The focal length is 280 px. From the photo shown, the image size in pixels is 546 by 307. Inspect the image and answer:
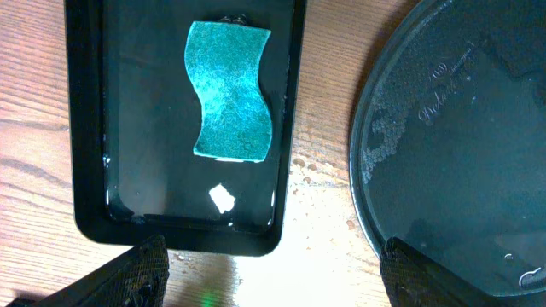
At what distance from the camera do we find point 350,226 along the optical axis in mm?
294

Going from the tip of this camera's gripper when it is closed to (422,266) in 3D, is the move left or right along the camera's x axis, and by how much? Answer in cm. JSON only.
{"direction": "right", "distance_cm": 3.9}

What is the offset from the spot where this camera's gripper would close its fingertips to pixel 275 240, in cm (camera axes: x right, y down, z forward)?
(0.2, 4.8, 16.5)

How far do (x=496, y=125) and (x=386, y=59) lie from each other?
0.132 meters

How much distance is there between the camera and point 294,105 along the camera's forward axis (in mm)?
231

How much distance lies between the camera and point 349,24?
0.255m

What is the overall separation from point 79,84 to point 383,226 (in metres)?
0.315

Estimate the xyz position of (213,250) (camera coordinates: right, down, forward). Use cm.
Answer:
(-5.6, 8.9, 25.3)

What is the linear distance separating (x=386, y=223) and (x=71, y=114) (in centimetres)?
31.1

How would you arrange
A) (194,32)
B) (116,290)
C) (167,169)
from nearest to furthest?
(116,290) < (194,32) < (167,169)

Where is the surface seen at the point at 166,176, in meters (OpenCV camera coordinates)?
(-0.109, 0.023, 0.277)

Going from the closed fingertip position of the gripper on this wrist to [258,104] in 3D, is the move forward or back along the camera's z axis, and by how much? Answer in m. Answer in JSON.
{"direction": "forward", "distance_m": 0.147}

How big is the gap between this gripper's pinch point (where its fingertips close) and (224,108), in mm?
166

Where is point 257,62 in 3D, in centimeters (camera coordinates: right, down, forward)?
(-1.5, -7.6, 23.2)

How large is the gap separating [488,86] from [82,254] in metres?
0.450

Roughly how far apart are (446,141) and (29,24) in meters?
0.409

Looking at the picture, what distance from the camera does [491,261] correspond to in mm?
297

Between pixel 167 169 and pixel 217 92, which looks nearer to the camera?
pixel 217 92

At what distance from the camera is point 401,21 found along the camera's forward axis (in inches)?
10.03

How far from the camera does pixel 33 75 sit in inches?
10.27

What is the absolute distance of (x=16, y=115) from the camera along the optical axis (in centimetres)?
26.8

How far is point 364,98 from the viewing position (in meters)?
0.258

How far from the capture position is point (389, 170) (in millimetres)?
276

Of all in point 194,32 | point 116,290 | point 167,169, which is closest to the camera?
point 116,290

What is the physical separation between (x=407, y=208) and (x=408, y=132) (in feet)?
0.259

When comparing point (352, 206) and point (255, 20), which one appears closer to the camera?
point (255, 20)

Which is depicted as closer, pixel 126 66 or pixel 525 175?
pixel 126 66
